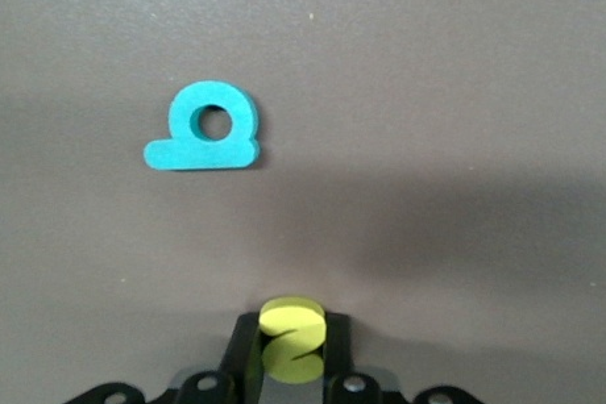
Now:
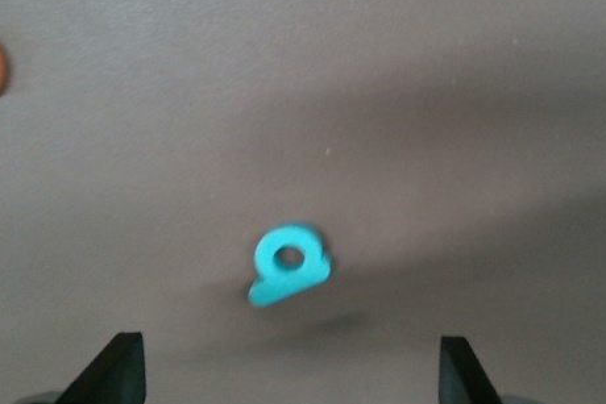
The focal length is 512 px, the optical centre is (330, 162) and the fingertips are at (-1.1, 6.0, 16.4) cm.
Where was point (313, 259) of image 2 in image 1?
[240, 136]
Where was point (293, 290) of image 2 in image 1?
[201, 163]
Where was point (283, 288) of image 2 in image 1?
[191, 157]
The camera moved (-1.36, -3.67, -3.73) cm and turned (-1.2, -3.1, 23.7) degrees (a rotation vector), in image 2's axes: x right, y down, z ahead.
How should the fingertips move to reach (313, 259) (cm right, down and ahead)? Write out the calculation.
In image 1: (240, 136)
Lens distortion: small
With the camera's turn undone = (240, 136) rotated by (1.2, 3.1, -23.7) degrees = (263, 158)
Disparity in y = 158 - 259 = -101 px
Pixels from centre = 158 - 162 = -4 px
Depth = (focal length × move down - pixels from centre × move ahead) / disparity = (512 × (-3.67) - (-4) × (-3.73)) / (-101) = (-1879.04 - 14.92) / (-101) = -1893.96 / (-101) = 18.8 cm
Right of the camera = (x - centre x) × depth / focal length = (313 - 330) × 18.8 / 512 = -0.6 cm
Down from the camera = (y - centre y) × depth / focal length = (259 - 162) × 18.8 / 512 = 3.6 cm
From the fingertips = (right, down, depth) - fingertips = (-0.6, 3.6, 18.8) - (-1.1, 6.0, 16.4) = (0.5, -2.4, 2.4) cm
Would the fingertips close on that exact spot? no
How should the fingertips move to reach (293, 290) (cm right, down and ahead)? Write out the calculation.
In image 1: (201, 163)
Lens distortion: small
With the camera's turn undone = (201, 163) rotated by (1.2, 3.1, -23.7) degrees = (238, 198)
Disparity in y = 198 - 290 = -92 px
Pixels from centre = 198 - 162 = 36 px
Depth = (focal length × move down - pixels from centre × move ahead) / disparity = (512 × (-3.67) - 36 × (-3.73)) / (-92) = (-1879.04 - (-134.28)) / (-92) = -1744.76 / (-92) = 19.0 cm
Right of the camera = (x - centre x) × depth / focal length = (293 - 330) × 19.0 / 512 = -1.4 cm
Down from the camera = (y - centre y) × depth / focal length = (290 - 162) × 19.0 / 512 = 4.8 cm
From the fingertips = (right, down, depth) - fingertips = (-1.4, 4.8, 19.0) - (-1.1, 6.0, 16.4) = (-0.3, -1.2, 2.6) cm
Would the fingertips close on that exact spot? no
